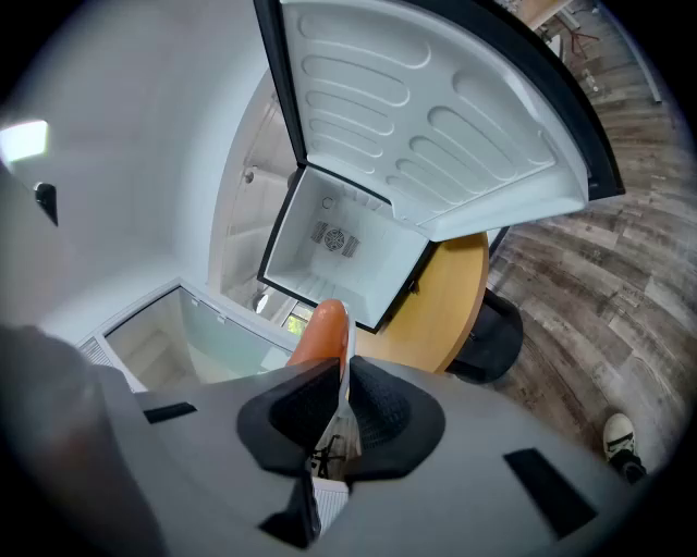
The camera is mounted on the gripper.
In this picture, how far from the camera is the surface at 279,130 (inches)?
Around 90.4 in.
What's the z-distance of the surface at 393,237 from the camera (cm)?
Around 65.2 cm.
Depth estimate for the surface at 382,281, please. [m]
Around 0.641 m.
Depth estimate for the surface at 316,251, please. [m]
Around 0.682 m.
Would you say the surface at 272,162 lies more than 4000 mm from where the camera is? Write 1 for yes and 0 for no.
0
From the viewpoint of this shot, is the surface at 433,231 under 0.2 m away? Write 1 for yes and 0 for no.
0
